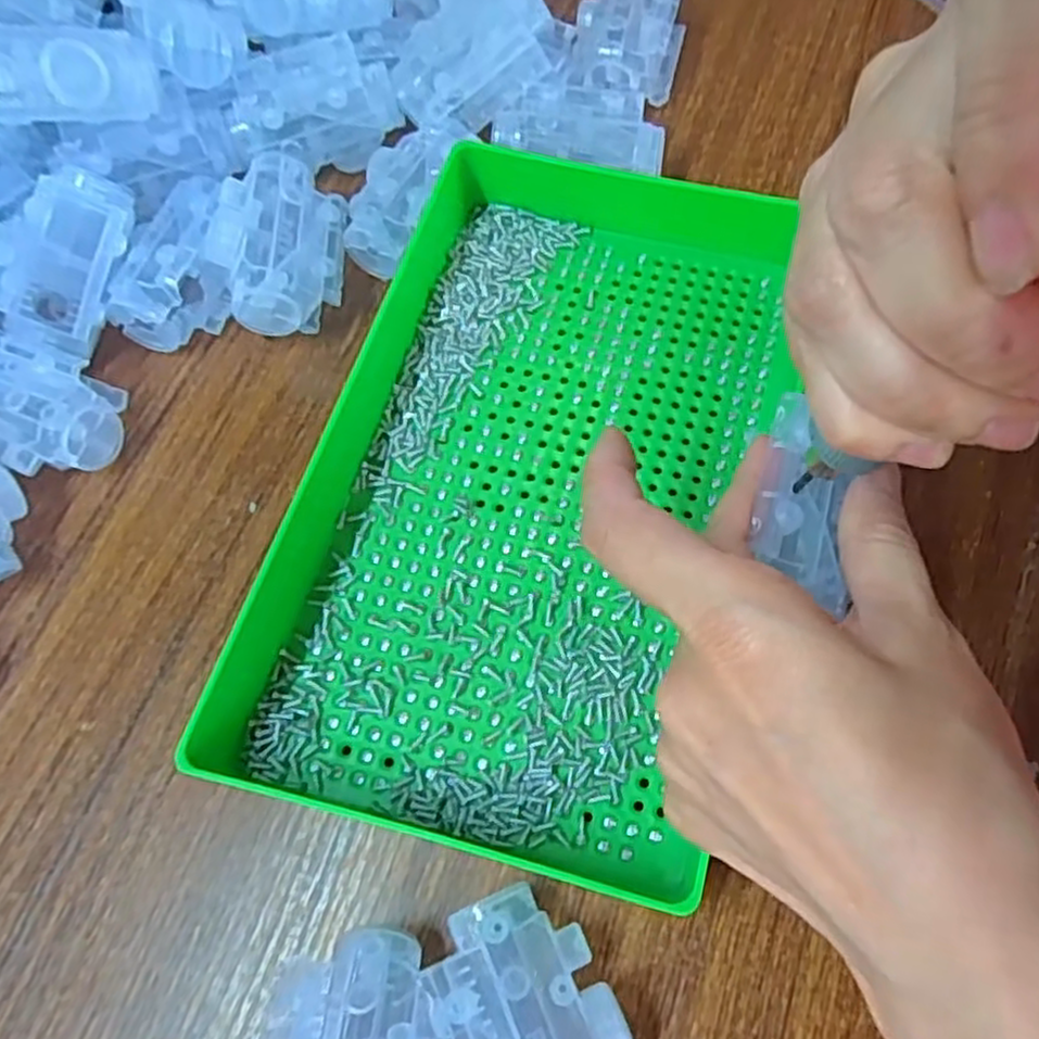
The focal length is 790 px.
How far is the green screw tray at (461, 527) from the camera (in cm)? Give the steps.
Edge pixels: (626, 173), (436, 839)
Physical size: about 23.8 cm
Size in the image = sqrt((626 - 436)^2 + (839 - 173)^2) = 693 px
Depth = focal length * physical size / size in the image = 790 * 23.8 / 693 = 27.1 cm
